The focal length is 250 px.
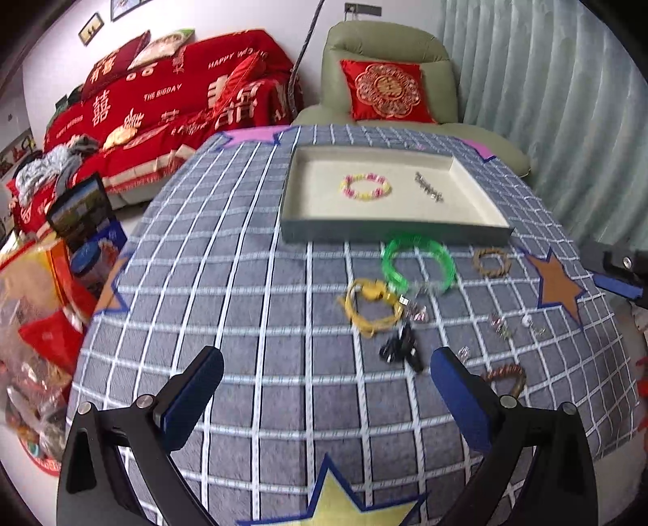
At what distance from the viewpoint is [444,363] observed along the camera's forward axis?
9.0 cm

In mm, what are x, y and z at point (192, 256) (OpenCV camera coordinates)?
(-153, -24, 257)

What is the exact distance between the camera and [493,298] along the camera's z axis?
0.739 ft

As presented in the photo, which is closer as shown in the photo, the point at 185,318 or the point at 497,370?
the point at 497,370

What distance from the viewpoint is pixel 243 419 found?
15.6 cm

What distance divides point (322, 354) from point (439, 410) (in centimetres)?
10.6

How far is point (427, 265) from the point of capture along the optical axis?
0.827 feet

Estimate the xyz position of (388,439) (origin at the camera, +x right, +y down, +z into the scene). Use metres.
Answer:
(0.044, 0.117, 0.148)

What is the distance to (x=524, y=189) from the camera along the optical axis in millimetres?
403

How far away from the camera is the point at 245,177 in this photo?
36.9 centimetres

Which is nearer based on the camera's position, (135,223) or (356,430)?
(356,430)

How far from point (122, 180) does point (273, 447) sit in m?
1.433

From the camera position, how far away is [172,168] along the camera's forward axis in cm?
90.8

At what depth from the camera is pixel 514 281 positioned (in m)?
0.240

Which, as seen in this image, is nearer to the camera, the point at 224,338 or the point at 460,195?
the point at 224,338

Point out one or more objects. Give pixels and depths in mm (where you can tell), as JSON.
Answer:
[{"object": "dark brown bead bracelet", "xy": [504, 376]}, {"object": "red-covered sofa", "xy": [161, 106], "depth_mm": 1075}, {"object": "tan braided bracelet", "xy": [491, 261]}, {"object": "black clip", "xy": [401, 348], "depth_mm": 189}, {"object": "pink-yellow bead bracelet", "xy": [365, 187]}, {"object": "silver clip", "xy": [428, 187], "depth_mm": 346}]

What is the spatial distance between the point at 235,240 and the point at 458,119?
1.525 meters

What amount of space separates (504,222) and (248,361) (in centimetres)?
34.4
